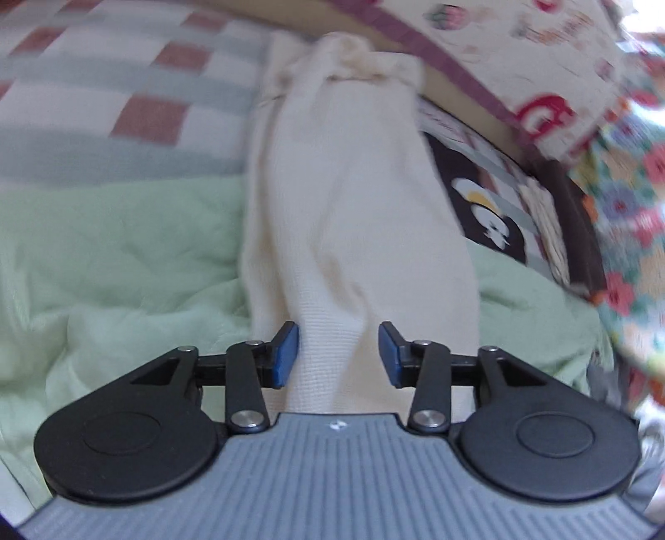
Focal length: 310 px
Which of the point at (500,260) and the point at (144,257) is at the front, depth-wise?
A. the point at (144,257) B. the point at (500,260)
A
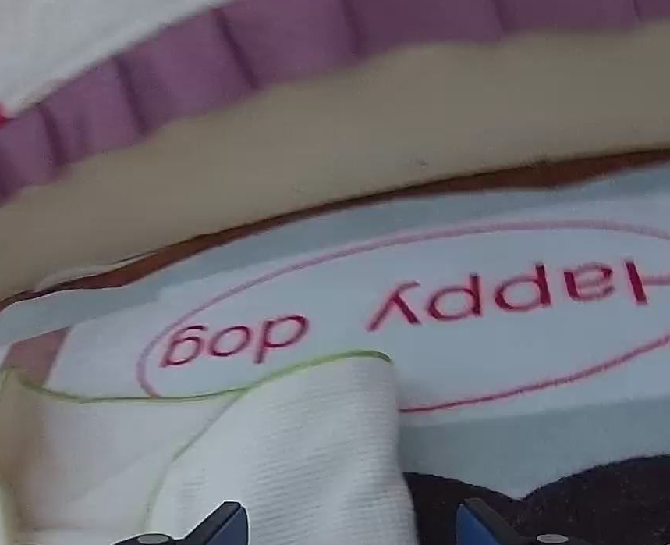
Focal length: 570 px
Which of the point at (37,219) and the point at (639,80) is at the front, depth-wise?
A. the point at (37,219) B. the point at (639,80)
B
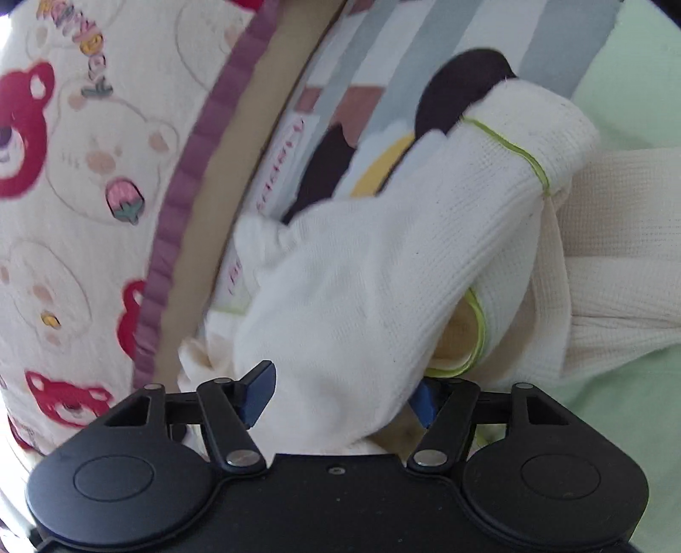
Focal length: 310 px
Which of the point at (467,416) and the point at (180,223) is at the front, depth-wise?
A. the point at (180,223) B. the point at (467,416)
B
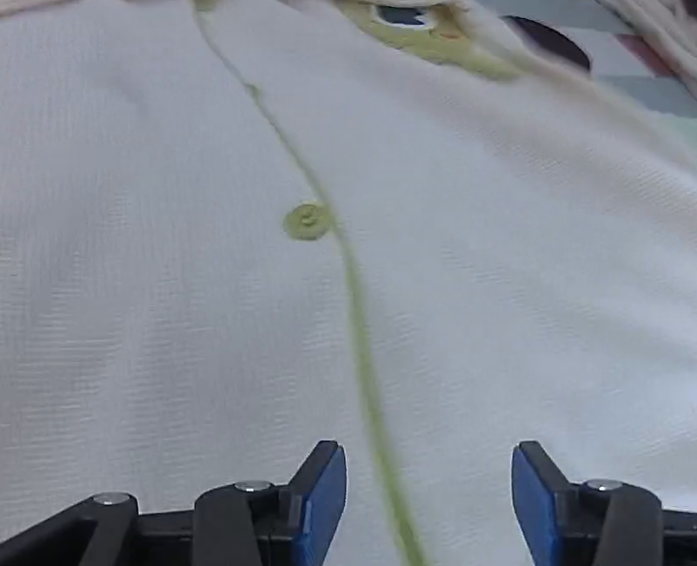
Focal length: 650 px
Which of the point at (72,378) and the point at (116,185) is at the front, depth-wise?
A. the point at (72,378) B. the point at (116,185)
A
